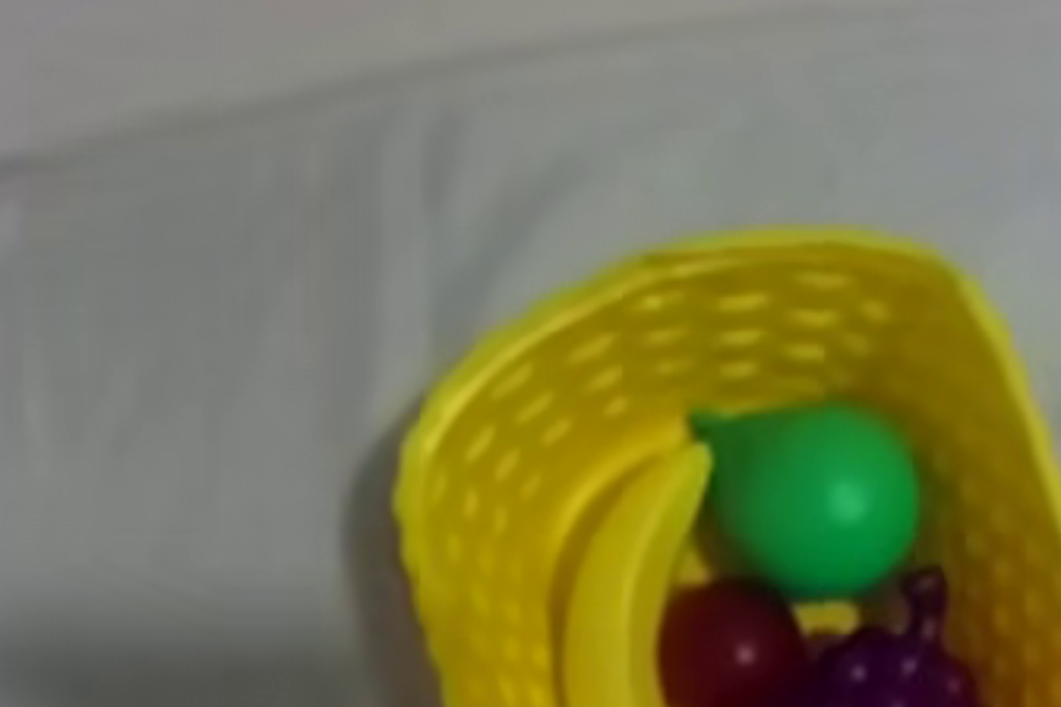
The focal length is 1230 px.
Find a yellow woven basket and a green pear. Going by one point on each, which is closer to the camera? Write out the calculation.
Yellow woven basket: at (999, 402), depth ~ 35.3 cm
Green pear: at (816, 497), depth ~ 39.8 cm
Compare the depths: 35.3 < 39.8
Closer to the camera: yellow woven basket
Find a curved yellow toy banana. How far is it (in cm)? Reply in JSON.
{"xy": [639, 670], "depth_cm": 41.4}
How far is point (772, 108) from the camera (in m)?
0.483
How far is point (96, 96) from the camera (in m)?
0.482
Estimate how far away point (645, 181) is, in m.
0.480
